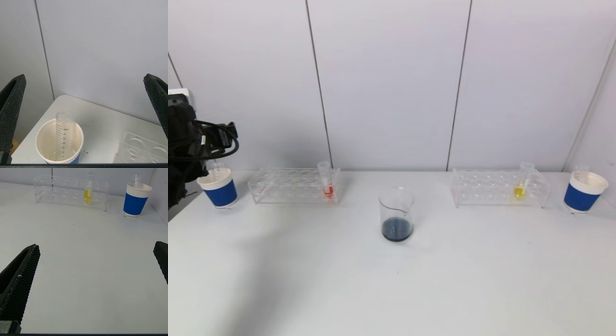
Estimate the camera's range to the empty graduated tube seen at (x=64, y=135). No need to be exact.
261mm

Need to know if the spot at pixel (x=166, y=7) is further from the camera than the spot at pixel (x=71, y=7). Write 1 for yes and 0 for no.
0

camera to the spot at pixel (x=72, y=49) distance pls
No need to be exact.
347mm

how about the spot at pixel (x=114, y=56), is it farther than 750mm from the camera
Write 1 for yes and 0 for no.
0

Is it the spot at pixel (x=130, y=75) or the spot at pixel (x=11, y=25) that's farther from the camera?
the spot at pixel (x=11, y=25)

